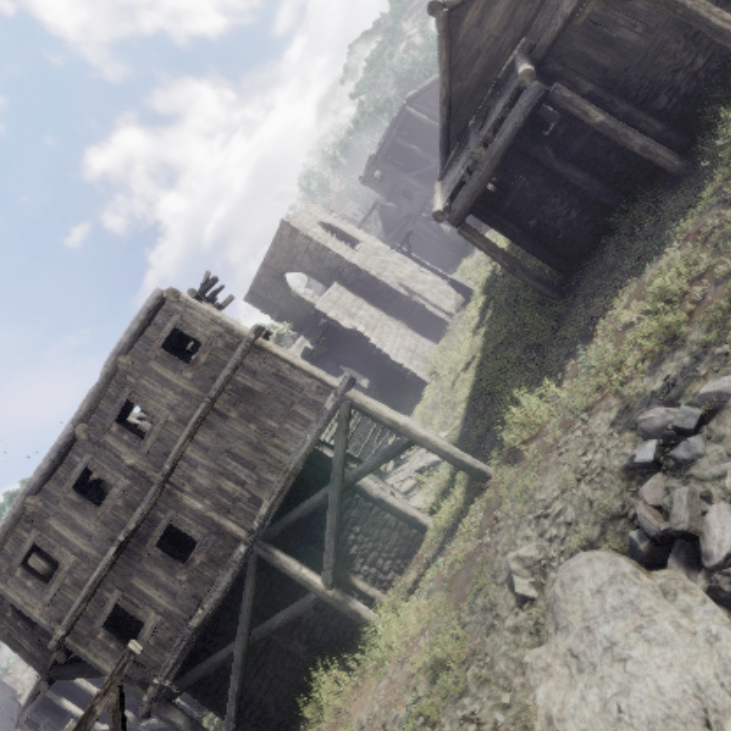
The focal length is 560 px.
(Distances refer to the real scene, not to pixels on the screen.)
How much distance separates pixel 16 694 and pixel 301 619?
6074 centimetres

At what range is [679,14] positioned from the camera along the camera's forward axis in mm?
9817

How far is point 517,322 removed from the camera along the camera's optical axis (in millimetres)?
20178

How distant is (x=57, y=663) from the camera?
16608 mm

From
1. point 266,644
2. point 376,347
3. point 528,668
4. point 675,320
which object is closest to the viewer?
point 528,668

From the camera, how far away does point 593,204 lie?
17.9 meters

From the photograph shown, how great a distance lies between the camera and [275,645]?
16.8 meters

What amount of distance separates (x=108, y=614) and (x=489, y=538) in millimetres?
9803

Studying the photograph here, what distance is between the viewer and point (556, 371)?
15.1 metres

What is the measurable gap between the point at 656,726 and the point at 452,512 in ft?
32.4

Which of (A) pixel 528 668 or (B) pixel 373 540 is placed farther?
(B) pixel 373 540

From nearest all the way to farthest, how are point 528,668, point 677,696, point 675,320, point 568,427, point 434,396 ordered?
point 677,696, point 528,668, point 675,320, point 568,427, point 434,396

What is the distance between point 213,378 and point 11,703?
6876cm

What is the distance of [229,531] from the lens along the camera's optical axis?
1472 centimetres

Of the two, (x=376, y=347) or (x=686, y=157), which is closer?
(x=686, y=157)

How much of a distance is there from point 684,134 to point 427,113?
3169 centimetres

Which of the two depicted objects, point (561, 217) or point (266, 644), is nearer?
point (266, 644)

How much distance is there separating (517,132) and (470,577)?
11400 mm

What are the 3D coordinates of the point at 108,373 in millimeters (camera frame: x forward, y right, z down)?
(14814, -7066, 199)

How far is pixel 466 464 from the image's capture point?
15.2m

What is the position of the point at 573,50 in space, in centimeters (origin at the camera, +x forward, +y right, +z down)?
(1576, 573, -881)

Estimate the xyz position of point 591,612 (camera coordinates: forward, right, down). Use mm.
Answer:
(8547, 3157, 3477)

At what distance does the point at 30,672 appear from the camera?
194 feet
